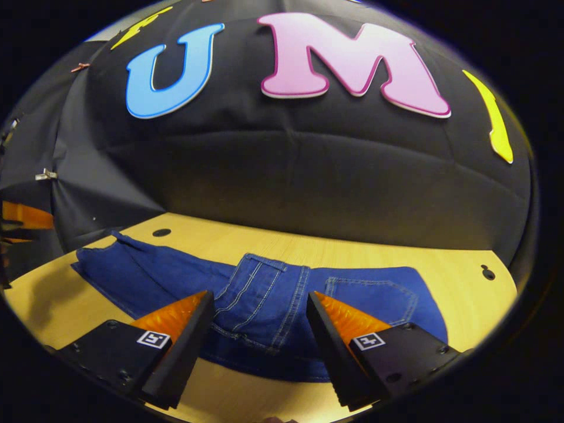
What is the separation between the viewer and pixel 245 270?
23.3 cm

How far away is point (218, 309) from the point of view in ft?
0.58

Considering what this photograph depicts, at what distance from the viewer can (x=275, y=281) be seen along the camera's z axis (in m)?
0.23

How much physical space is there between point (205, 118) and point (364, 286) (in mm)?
437

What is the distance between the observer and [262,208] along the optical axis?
1.373 feet

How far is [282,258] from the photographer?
1.149 feet

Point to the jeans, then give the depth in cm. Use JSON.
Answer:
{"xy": [257, 296], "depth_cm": 20.2}

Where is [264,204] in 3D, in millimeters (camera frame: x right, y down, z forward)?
(-39, -17, 412)

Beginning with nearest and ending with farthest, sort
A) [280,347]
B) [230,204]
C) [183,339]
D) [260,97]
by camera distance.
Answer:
[183,339] → [280,347] → [260,97] → [230,204]

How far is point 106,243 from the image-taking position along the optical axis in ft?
1.06

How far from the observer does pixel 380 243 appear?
0.39 meters

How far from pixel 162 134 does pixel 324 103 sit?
14.79 inches

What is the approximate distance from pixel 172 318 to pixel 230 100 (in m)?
0.38

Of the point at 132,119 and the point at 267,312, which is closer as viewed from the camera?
the point at 267,312

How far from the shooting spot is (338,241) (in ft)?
1.34

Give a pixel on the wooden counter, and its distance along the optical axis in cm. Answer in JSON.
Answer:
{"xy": [374, 249], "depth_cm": 37.4}

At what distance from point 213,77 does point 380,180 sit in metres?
0.39

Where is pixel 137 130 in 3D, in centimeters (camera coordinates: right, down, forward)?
(-39.1, -26.4, 36.0)

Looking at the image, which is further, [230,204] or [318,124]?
[230,204]

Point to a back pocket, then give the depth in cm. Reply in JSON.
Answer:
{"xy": [371, 296], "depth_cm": 20.3}
